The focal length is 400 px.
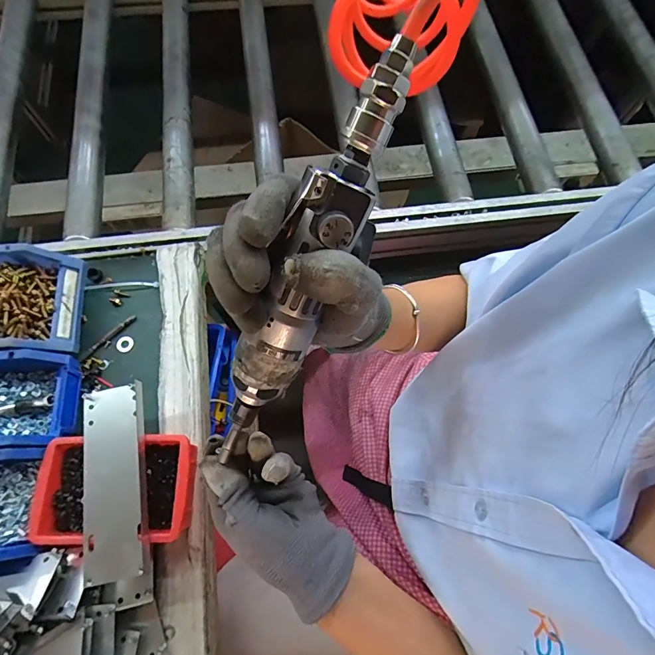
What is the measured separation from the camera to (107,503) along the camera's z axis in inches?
15.25

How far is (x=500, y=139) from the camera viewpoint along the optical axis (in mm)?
913

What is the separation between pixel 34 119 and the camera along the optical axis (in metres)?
1.447

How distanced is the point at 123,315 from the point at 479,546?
1.541 ft

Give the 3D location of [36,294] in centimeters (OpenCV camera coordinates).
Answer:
(-34.2, -3.9, 46.4)

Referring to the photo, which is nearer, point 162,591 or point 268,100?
point 162,591

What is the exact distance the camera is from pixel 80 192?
63.3 cm

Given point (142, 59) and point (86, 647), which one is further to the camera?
point (142, 59)

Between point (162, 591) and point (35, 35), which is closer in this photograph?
point (162, 591)

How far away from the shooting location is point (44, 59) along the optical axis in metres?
1.564

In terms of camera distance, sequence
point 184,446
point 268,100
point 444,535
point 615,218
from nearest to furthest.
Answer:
point 615,218, point 444,535, point 184,446, point 268,100

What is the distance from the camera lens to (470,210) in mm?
604

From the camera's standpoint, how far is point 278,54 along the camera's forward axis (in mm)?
1059

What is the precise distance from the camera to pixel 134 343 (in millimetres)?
500

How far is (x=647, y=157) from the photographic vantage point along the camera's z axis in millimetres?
973

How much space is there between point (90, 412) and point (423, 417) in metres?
0.343

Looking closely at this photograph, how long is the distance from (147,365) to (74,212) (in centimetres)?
31.5

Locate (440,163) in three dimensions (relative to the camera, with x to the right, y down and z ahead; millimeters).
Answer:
(192, -279, 671)

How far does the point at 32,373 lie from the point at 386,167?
806 mm

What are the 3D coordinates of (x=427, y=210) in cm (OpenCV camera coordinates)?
(15.2, -17.8, 60.1)

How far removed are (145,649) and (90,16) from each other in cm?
103.2

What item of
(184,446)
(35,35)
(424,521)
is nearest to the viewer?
(424,521)

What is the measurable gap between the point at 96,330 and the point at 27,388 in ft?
0.320
